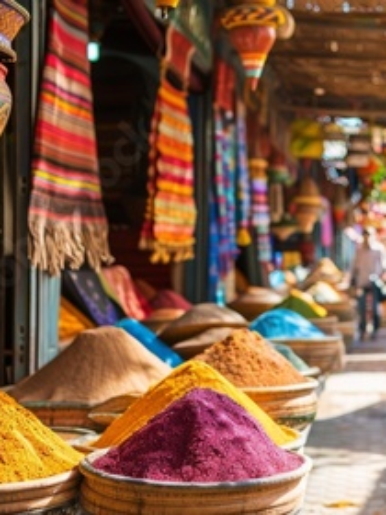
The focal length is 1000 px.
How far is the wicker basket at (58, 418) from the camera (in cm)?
355.1
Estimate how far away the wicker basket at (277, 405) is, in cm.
377.9
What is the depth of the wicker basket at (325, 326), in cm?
697.3
